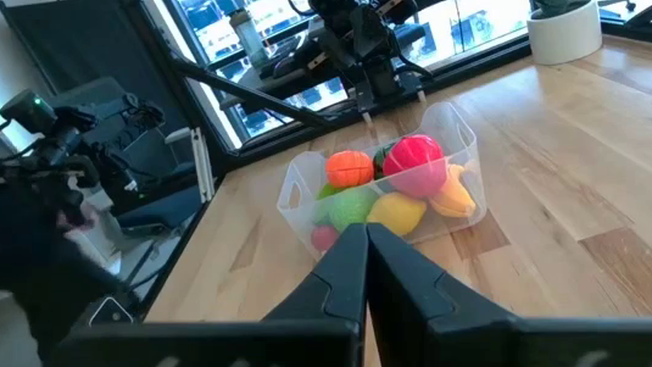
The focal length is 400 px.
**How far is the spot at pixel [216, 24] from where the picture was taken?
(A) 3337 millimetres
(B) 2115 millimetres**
A

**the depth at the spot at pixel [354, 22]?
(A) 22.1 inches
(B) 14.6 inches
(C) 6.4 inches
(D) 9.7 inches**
A

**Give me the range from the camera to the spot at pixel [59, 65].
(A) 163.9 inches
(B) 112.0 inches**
B

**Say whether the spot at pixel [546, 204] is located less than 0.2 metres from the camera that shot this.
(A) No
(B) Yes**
A

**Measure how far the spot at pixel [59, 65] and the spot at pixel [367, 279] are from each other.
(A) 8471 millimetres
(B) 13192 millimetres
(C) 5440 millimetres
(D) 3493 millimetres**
D

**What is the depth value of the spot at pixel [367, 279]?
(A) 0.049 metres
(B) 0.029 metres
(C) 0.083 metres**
C

